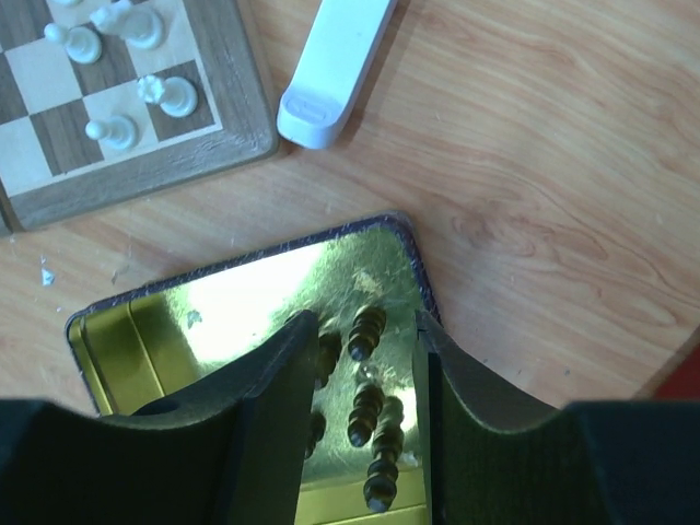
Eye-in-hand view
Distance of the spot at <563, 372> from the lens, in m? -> 0.251
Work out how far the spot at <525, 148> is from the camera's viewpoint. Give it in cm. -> 23.1
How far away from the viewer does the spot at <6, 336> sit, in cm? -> 30.0
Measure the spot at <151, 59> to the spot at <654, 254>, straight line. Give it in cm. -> 26.7
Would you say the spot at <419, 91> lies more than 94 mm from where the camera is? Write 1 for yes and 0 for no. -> 1
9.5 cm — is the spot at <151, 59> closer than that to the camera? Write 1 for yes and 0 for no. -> 0
